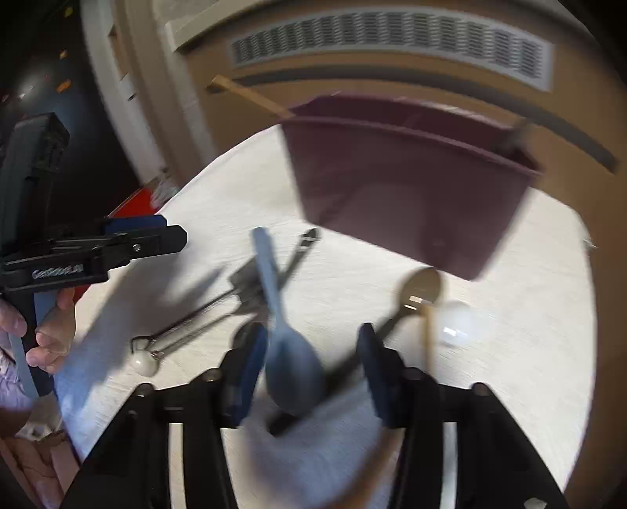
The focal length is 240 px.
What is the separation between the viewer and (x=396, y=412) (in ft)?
0.213

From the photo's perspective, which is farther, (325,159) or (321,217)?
(321,217)

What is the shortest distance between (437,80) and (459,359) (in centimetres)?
34.8

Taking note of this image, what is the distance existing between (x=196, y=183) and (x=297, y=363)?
307 millimetres

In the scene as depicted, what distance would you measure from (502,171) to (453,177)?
0.030 m

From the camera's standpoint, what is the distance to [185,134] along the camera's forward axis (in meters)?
0.555

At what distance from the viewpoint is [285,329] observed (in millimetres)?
158

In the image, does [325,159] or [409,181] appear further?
[325,159]

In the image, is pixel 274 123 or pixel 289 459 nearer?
pixel 289 459

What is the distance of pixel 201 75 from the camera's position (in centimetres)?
44.3

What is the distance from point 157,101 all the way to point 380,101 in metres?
0.615

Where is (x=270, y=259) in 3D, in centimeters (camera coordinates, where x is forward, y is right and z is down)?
(19.5, -3.4, -0.6)

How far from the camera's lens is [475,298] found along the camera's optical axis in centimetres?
15.2

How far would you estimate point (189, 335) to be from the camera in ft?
0.555

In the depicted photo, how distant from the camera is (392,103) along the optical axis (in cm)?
16.1

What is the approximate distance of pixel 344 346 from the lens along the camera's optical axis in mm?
150

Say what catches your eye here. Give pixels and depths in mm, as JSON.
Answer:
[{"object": "metal spoon", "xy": [415, 294], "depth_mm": 163}, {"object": "light blue spoon", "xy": [285, 345], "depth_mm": 149}, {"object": "white spoon", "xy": [458, 325], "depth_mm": 143}]

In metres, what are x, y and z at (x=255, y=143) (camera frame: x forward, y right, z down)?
(0.372, -0.098, -0.212)
